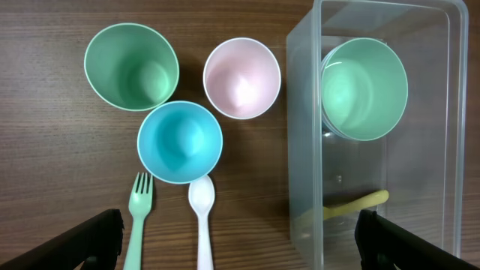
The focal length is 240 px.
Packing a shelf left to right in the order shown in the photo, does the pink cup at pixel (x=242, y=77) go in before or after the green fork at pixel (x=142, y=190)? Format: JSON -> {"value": "after"}
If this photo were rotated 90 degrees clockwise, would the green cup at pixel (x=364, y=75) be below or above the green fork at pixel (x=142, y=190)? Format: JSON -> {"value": "below"}
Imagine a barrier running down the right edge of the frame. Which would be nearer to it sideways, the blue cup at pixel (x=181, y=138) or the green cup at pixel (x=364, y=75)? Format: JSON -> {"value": "the green cup"}
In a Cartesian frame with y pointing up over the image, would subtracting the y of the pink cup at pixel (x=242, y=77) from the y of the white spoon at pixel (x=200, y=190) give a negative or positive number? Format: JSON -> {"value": "negative"}
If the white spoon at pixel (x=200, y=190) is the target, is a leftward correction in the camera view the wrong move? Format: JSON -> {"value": "no"}
